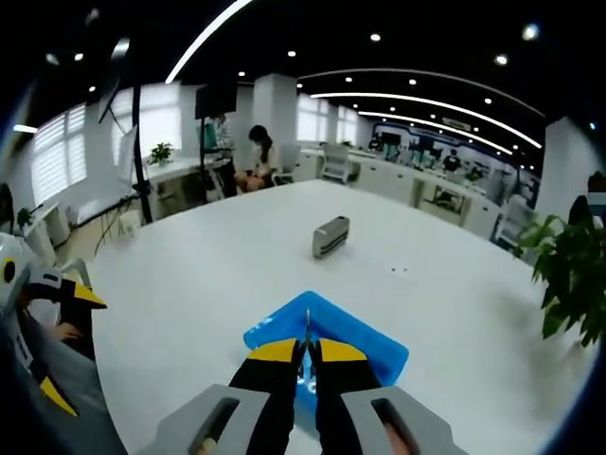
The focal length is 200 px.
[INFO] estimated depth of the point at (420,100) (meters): 3.0
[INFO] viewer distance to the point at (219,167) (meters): 2.1
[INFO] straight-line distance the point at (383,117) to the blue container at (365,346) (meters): 6.8
